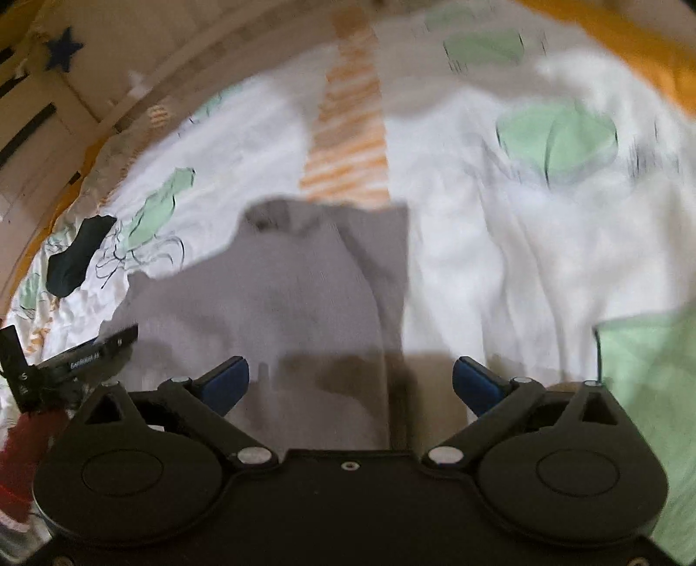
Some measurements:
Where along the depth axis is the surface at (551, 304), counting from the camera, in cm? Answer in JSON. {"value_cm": 13.5}
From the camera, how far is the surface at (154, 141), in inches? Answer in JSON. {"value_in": 35.6}
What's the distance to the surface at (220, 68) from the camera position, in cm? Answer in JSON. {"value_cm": 93.0}
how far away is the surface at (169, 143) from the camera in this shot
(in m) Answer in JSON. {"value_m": 0.775}
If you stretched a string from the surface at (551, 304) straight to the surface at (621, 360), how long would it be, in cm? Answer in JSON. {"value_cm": 4.6}
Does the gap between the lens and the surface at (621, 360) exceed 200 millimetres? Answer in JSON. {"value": false}
